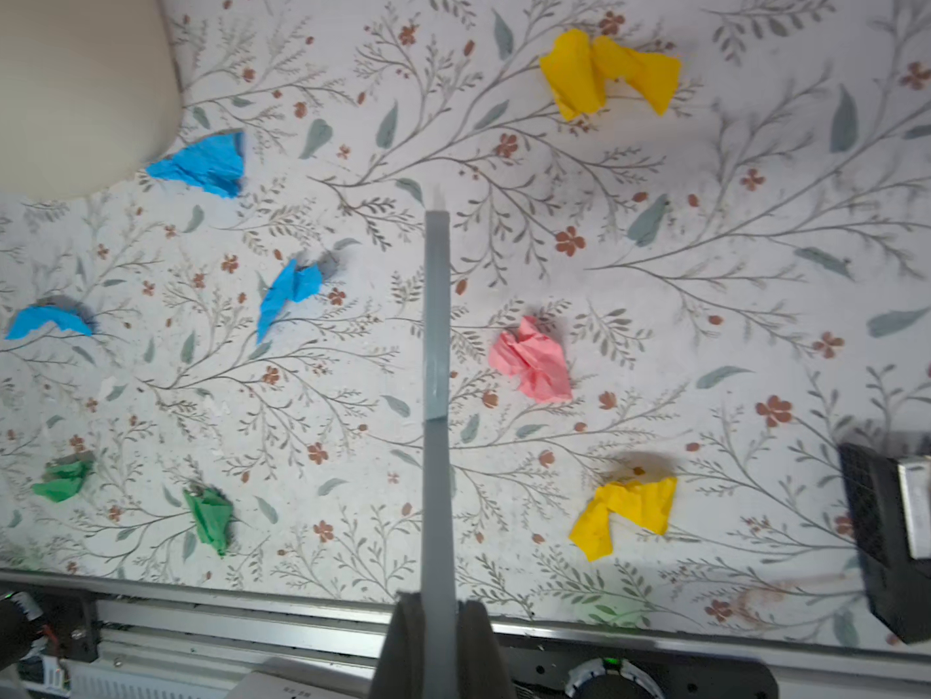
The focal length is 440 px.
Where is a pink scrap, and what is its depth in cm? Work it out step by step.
Pixel: (527, 356)
Edge pixels: (503, 332), (568, 400)
Size in the image = sqrt((568 - 503)^2 + (400 - 332)^2) = 94 px
Actual size ≈ 6.2 cm
Depth = focal length * actual size / size in the image = 440 * 6.2 / 94 = 29.0 cm
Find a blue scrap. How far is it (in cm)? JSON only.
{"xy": [208, 164], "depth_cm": 36.4}
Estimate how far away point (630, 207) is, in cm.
28.6
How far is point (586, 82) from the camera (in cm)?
27.2
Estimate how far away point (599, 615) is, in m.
0.317
